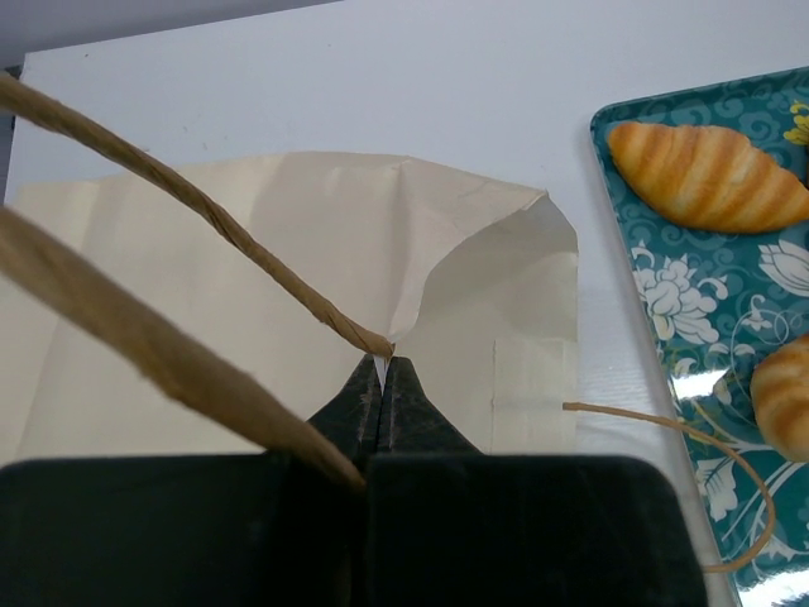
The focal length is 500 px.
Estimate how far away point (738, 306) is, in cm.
33.9
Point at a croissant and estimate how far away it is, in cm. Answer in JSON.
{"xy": [700, 176], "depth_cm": 32.6}
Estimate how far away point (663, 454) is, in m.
0.319
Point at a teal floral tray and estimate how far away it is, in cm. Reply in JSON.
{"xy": [726, 297], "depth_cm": 34.1}
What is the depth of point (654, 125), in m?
0.351
